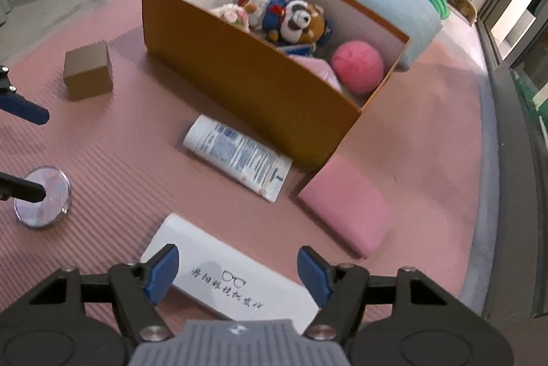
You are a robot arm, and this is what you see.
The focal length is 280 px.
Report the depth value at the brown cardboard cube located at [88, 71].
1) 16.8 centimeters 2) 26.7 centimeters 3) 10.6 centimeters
2)
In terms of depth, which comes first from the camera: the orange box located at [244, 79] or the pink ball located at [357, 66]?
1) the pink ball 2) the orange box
2)
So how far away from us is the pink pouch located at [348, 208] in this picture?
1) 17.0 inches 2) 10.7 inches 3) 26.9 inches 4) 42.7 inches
2)
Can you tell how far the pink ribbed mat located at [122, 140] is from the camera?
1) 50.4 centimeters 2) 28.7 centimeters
2)
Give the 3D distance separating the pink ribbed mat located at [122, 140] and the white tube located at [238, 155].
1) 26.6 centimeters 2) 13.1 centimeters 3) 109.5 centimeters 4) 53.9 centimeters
2)
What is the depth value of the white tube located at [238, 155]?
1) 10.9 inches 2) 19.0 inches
1)
